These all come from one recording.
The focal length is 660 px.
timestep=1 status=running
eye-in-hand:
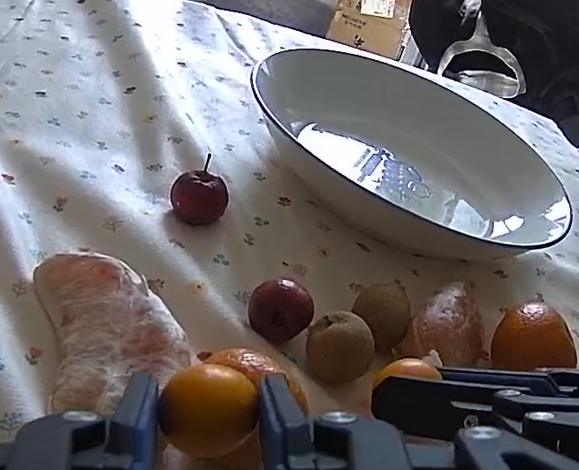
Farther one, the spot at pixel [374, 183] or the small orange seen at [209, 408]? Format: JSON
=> {"result": "spot at pixel [374, 183]"}
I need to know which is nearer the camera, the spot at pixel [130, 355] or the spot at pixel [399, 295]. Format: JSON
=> {"result": "spot at pixel [130, 355]"}
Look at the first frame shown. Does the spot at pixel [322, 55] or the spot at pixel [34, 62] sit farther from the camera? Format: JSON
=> {"result": "spot at pixel [322, 55]"}
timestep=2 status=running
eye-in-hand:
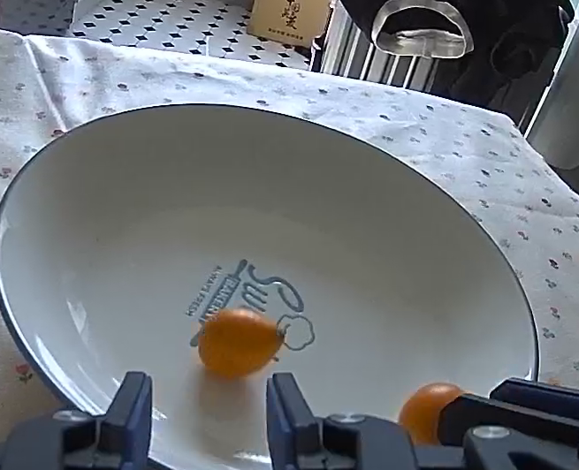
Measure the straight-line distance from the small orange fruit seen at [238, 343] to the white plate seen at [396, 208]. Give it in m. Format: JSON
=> {"result_m": 0.118}
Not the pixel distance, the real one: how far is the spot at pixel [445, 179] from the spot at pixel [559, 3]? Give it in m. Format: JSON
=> {"result_m": 0.861}
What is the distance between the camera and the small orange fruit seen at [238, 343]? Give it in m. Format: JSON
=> {"result_m": 0.218}
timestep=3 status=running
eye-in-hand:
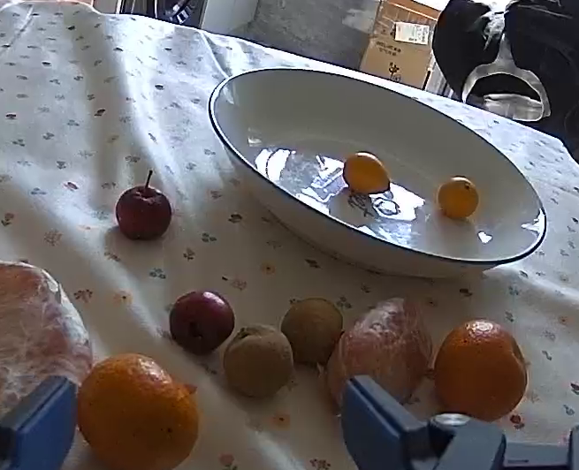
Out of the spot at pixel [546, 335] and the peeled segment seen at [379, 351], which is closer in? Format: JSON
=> {"result": "peeled segment seen at [379, 351]"}
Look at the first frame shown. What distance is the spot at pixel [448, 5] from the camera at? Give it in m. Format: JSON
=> {"result_m": 1.255}
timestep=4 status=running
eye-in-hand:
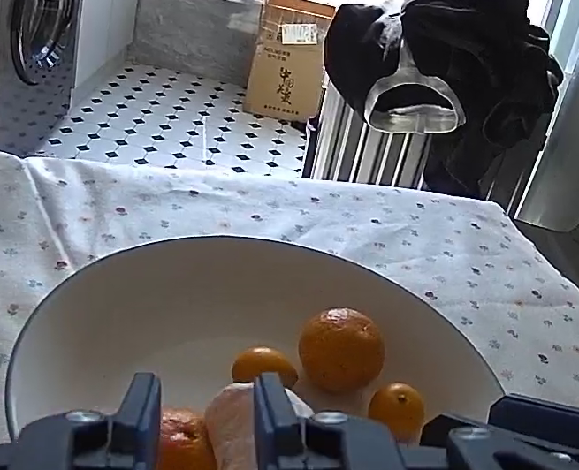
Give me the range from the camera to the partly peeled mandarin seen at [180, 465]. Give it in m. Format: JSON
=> {"result_m": 0.210}
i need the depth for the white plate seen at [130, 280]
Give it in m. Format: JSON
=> {"result_m": 0.291}
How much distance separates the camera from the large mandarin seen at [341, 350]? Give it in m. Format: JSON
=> {"result_m": 0.285}
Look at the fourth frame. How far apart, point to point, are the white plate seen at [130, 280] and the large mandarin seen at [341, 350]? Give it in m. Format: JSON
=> {"result_m": 0.100}
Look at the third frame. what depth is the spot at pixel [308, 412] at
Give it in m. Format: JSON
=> {"result_m": 0.246}
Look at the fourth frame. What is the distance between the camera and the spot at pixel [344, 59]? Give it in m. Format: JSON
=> {"result_m": 1.163}
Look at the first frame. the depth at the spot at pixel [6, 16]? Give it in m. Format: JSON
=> {"result_m": 0.418}
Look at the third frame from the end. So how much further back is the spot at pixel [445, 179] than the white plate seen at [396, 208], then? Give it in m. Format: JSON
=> {"result_m": 0.090}
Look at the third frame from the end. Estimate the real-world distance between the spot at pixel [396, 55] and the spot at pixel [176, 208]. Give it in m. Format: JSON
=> {"result_m": 1.007}
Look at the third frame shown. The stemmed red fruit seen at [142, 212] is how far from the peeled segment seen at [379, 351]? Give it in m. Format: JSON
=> {"result_m": 0.124}
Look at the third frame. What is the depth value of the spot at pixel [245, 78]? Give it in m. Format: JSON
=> {"result_m": 0.400}
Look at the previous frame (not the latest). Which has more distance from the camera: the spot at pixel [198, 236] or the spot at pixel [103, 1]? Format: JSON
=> {"result": "spot at pixel [103, 1]"}
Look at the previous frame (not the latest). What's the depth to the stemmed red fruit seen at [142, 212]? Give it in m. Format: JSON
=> {"result_m": 0.295}
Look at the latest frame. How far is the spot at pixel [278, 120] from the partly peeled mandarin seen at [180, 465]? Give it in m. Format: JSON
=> {"result_m": 2.344}
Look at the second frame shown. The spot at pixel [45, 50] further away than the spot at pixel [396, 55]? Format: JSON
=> {"result": false}
